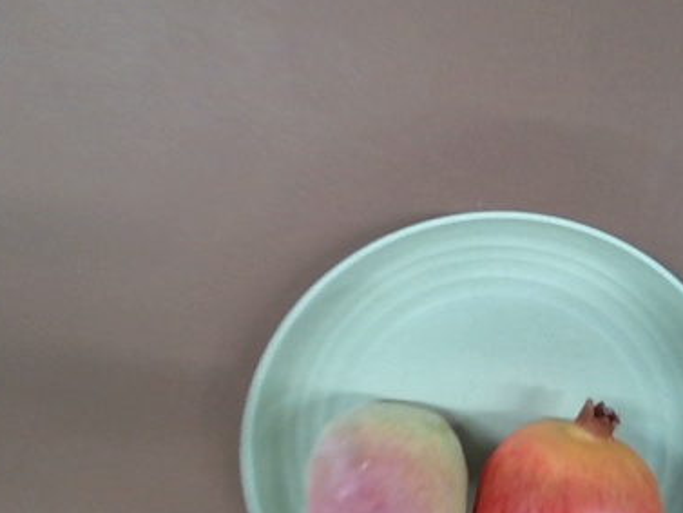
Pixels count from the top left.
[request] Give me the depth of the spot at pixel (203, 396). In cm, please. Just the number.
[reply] 34.7
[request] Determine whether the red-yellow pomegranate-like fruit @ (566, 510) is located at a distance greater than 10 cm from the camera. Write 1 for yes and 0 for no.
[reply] 1
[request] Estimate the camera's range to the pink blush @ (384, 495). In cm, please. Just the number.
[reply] 27.1
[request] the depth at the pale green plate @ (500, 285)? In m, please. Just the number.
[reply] 0.308
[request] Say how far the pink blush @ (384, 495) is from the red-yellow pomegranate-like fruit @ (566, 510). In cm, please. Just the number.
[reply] 7.0
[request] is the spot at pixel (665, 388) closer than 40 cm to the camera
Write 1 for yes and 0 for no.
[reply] 1
